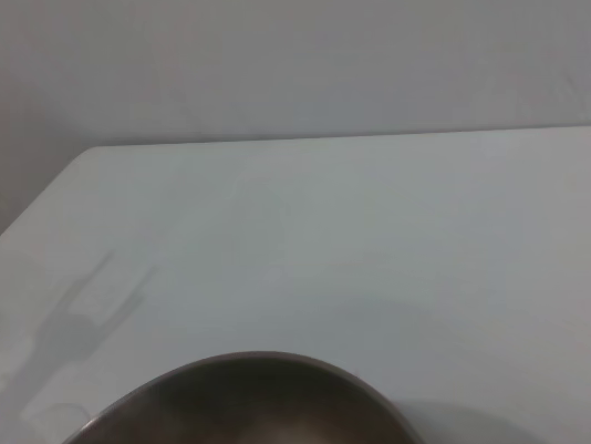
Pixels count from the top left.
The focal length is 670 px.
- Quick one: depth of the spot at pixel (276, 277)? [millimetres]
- 434 mm
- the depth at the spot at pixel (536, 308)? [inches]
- 12.4 in
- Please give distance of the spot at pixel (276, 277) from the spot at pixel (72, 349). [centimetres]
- 17.5 cm
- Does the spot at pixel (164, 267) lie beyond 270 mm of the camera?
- Yes
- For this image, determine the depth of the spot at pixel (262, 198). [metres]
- 0.512 m
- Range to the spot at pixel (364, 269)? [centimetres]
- 39.5 cm
